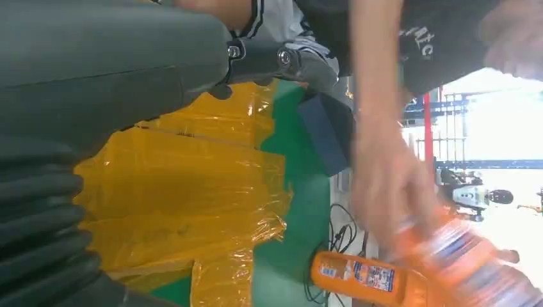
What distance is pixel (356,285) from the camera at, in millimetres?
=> 554 millimetres
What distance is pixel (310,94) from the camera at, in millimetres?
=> 593 millimetres
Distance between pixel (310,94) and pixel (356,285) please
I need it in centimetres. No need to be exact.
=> 41 centimetres
